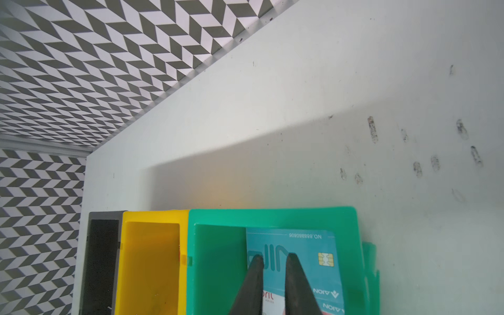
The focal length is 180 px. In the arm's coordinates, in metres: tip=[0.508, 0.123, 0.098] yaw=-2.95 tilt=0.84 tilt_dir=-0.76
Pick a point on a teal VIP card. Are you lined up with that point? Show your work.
Teal VIP card: pixel (270, 243)
Spot straight below the gripper: (303, 242)
Gap right in the picture ≈ -0.030 m
Gap up in the picture ≈ -0.004 m
Picture right, in the arm's axes = (cos(yaw), sin(yaw)) = (cos(-2.95), sin(-2.95)) = (-0.982, -0.190)
Picture up, in the arm's axes = (-sin(yaw), cos(yaw)) = (0.190, -0.982)
Move = gap right · picture right + gap up · picture up = -0.030 · (-0.982, -0.190) + (-0.004) · (0.190, -0.982) = (0.029, 0.010) m
Target = tip + move = (0.508, 0.123) + (0.029, 0.010) = (0.537, 0.133) m
Distance to move = √(0.029² + 0.010²) = 0.031 m
Lined up (within 0.02 m)? 0.031 ≥ 0.02, so no
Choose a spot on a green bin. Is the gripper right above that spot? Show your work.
Green bin: pixel (216, 232)
Spot straight below the gripper: (303, 242)
Gap right in the picture ≈ -0.057 m
Gap up in the picture ≈ 0.007 m
Picture right, in the arm's axes = (cos(yaw), sin(yaw)) = (cos(-2.95), sin(-2.95)) = (-0.982, -0.190)
Picture up, in the arm's axes = (-sin(yaw), cos(yaw)) = (0.190, -0.982)
Move = gap right · picture right + gap up · picture up = -0.057 · (-0.982, -0.190) + 0.007 · (0.190, -0.982) = (0.057, 0.004) m
Target = tip + move = (0.508, 0.123) + (0.057, 0.004) = (0.565, 0.127) m
Distance to move = √(0.057² + 0.004²) = 0.057 m
Lined up (within 0.02 m)? 0.057 ≥ 0.02, so no
